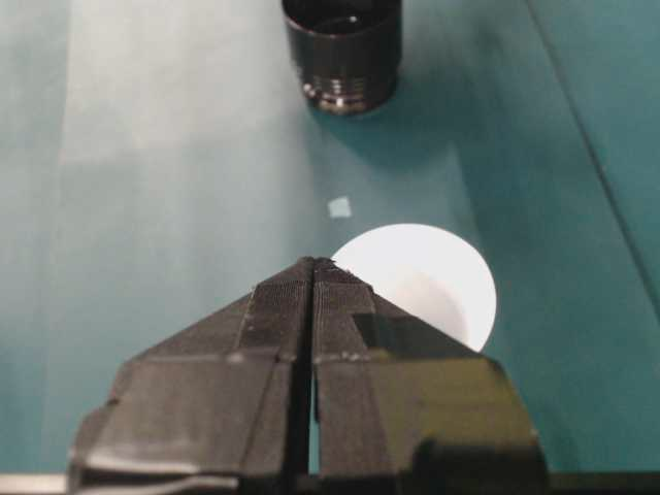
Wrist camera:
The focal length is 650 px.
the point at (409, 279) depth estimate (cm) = 31.7
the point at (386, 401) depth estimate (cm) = 6.4
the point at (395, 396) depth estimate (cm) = 6.4
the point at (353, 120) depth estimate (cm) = 42.3
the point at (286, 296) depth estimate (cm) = 9.3
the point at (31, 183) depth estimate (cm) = 44.2
